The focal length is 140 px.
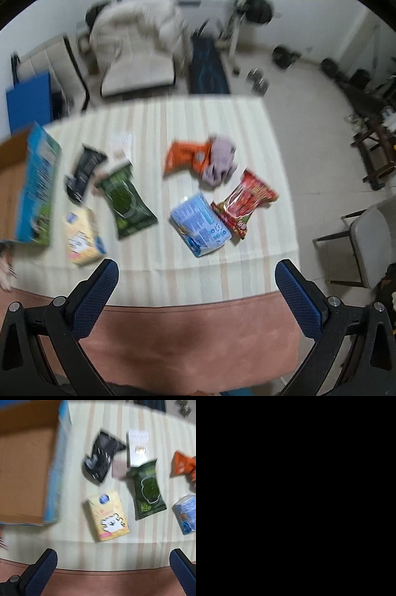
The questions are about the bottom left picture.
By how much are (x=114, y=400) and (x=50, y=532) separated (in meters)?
1.348

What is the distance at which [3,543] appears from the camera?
11.27 inches

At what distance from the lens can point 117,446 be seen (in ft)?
0.997

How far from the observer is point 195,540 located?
0.307 metres

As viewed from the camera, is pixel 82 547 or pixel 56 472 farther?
pixel 82 547

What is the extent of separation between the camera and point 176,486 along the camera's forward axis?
12.51 inches

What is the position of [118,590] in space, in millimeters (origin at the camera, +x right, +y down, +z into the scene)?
(47, 234, 288)

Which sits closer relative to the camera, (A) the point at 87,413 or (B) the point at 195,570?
(B) the point at 195,570

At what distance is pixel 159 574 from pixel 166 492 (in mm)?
219

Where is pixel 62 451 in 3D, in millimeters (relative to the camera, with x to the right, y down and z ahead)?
(-71, -92, 253)

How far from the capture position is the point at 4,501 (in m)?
0.289

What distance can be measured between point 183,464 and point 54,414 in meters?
0.332

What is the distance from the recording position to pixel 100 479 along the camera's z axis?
11.56 inches

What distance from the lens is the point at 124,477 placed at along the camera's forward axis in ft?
1.029

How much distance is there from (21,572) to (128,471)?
371 mm

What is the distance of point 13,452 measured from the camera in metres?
0.301

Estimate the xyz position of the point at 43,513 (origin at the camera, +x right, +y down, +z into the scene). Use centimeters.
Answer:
(-12.3, 3.2, 28.9)

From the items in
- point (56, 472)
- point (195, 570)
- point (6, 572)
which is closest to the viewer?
point (195, 570)

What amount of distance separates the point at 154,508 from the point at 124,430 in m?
0.214

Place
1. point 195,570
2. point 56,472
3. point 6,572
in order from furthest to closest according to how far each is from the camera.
point 6,572, point 56,472, point 195,570

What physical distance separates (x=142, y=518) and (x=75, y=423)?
0.971ft

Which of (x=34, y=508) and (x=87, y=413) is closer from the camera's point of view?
(x=34, y=508)

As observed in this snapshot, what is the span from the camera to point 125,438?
1.058 ft
